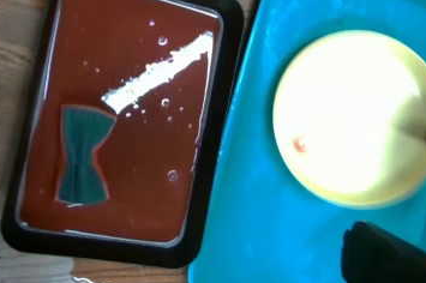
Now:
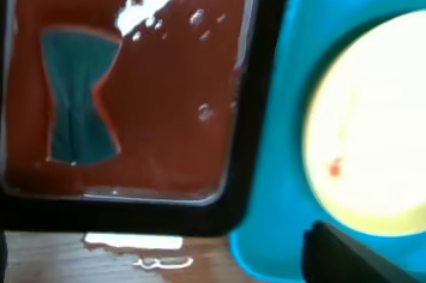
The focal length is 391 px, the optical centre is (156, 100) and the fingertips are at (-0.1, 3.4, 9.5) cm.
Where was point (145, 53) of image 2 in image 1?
[131, 128]
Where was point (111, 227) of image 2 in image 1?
[96, 256]
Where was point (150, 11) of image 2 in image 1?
[136, 98]
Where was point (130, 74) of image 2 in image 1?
[120, 142]
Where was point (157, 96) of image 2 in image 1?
[138, 160]
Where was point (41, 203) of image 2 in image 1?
[45, 235]
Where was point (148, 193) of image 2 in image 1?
[126, 234]
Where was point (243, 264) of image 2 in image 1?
out of view
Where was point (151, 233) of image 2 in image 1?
[127, 265]
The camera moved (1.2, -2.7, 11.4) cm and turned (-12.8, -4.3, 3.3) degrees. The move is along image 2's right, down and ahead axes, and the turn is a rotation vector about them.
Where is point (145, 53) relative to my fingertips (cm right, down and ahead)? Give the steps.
In image 1: (131, 128)
Lens distortion: small
With the camera's turn undone = (131, 128) rotated by (12.8, 4.3, -3.3) degrees = (160, 41)
Shift in x = 160 - 145 = 15 px
Pixels from centre = 160 - 156 = 4 px
Depth = (focal length * move right - pixels from centre * move ahead) / shift = (391 * 1.2 - 4 * 11.4) / 15 = (469.2 - 45.6) / 15 = 423.6 / 15 = 28.2 cm
Right of the camera = (x - centre x) * depth / focal length = (145 - 156) * 28.2 / 391 = -0.8 cm
Down from the camera = (y - centre y) * depth / focal length = (53 - 100) * 28.2 / 391 = -3.4 cm
Offset = (right, down, depth) - fingertips = (-0.8, -3.4, 28.2) - (-0.1, 3.4, 9.5) = (-0.7, -6.8, 18.7) cm
If I closed now, would that point be between the fingertips? no
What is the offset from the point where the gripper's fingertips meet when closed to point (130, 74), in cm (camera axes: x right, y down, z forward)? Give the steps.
In image 1: (120, 142)
Lens distortion: small
With the camera's turn undone = (120, 142) rotated by (12.8, 4.3, -3.3) degrees = (149, 55)
Shift in x = 149 - 130 = 19 px
Pixels from centre = 149 - 156 = -7 px
Depth = (focal length * move right - pixels from centre * move ahead) / shift = (391 * 1.2 - (-7) * 11.4) / 19 = (469.2 - (-79.8)) / 19 = 549 / 19 = 28.9 cm
Right of the camera = (x - centre x) * depth / focal length = (130 - 156) * 28.9 / 391 = -1.9 cm
Down from the camera = (y - centre y) * depth / focal length = (74 - 100) * 28.9 / 391 = -1.9 cm
Offset = (right, down, depth) - fingertips = (-1.9, -1.9, 28.9) - (-0.1, 3.4, 9.5) = (-1.8, -5.3, 19.4) cm
If I closed now, would that point be between the fingertips? no
